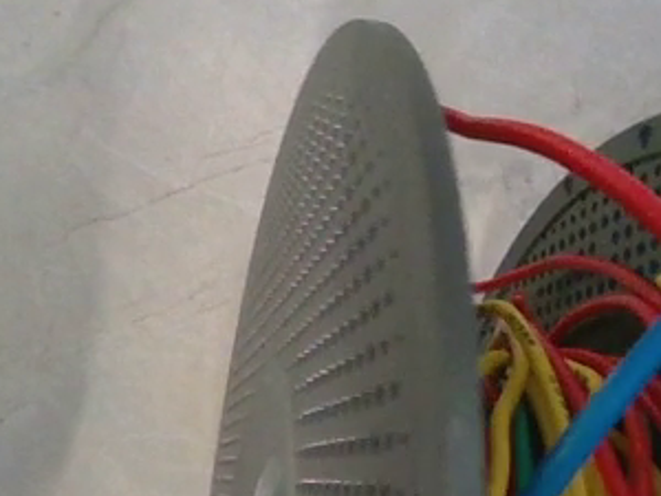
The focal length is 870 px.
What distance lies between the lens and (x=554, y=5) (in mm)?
310

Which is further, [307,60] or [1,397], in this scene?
[307,60]

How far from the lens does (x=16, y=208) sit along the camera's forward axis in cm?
25.2

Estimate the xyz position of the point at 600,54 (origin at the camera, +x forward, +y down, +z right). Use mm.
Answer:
(310, -65, 92)

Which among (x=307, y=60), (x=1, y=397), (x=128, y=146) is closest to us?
(x=1, y=397)

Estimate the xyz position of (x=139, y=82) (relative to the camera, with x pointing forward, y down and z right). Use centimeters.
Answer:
(27.0, -5.0, -5.8)

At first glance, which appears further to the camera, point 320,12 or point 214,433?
point 320,12

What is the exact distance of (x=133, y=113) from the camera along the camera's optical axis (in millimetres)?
267

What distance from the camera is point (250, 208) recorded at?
269 millimetres

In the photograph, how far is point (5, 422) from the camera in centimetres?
23.7

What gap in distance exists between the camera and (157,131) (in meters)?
0.267

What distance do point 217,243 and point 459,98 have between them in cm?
9.5

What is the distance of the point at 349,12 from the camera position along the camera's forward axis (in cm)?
29.1

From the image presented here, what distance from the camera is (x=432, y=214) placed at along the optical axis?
7.4 cm

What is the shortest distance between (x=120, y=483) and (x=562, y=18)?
21.2cm

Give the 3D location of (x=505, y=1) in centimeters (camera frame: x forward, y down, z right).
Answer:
(30.6, -8.2, 5.9)

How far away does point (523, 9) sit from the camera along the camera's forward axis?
1.006ft

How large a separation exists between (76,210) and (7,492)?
0.084 meters

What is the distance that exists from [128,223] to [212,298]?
33mm

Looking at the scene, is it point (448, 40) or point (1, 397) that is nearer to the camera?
point (1, 397)

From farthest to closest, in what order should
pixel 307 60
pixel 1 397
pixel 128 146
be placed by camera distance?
pixel 307 60 → pixel 128 146 → pixel 1 397

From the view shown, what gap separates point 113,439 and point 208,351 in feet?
0.124
